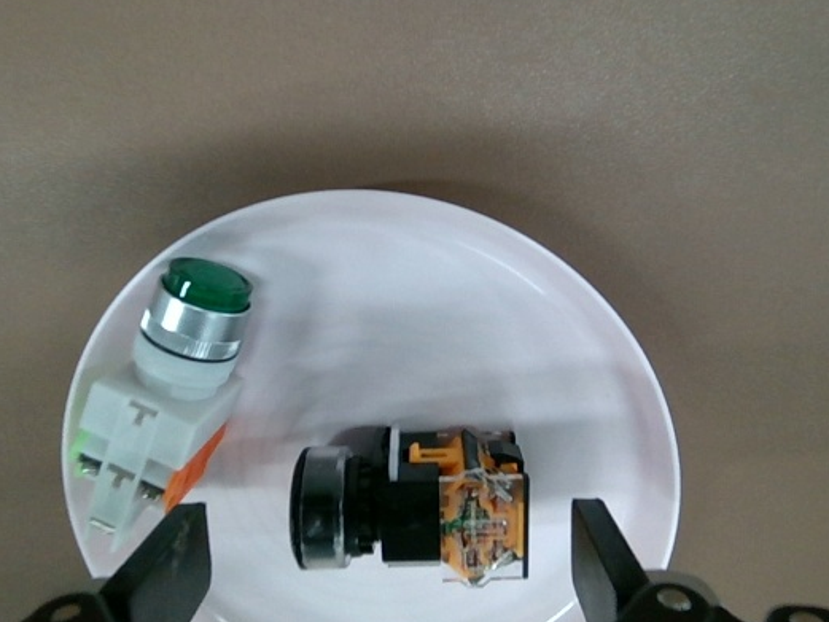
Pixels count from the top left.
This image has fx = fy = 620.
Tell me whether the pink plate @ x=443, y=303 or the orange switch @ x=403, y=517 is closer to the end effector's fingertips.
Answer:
orange switch
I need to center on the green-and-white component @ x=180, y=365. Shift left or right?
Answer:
left
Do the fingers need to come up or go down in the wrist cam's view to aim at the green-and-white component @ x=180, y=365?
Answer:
up
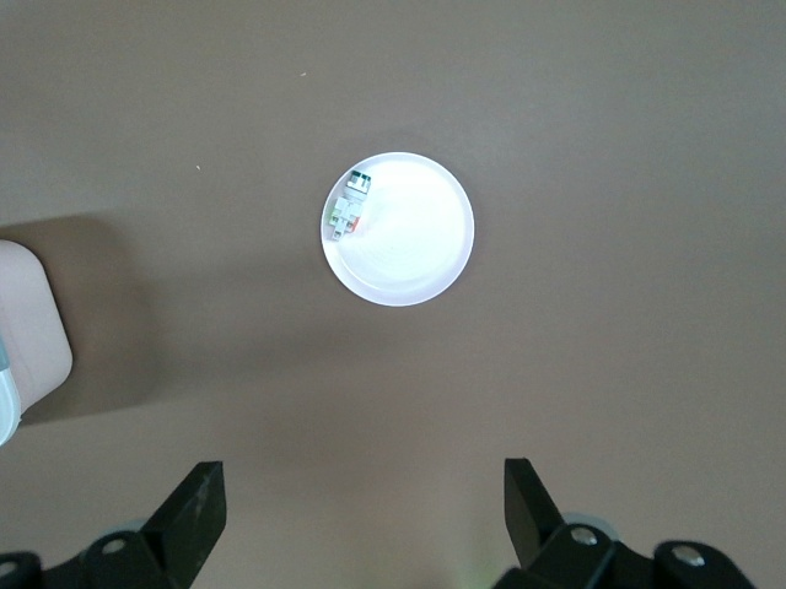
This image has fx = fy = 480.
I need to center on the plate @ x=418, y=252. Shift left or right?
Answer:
right
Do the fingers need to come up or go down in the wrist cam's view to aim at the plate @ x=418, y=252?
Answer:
up
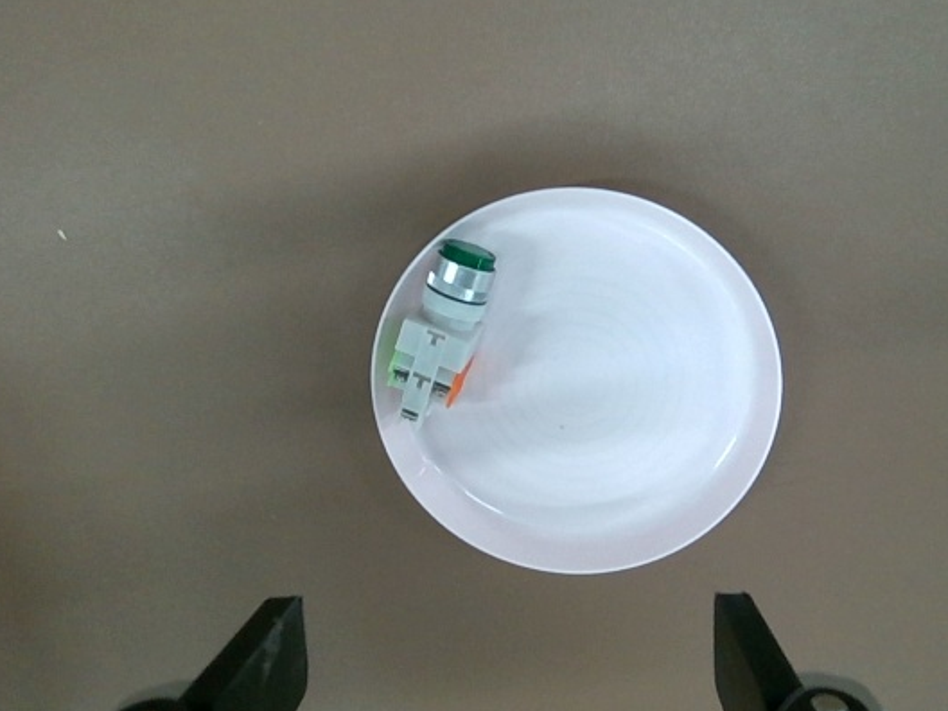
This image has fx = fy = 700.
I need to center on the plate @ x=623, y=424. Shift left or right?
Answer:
right
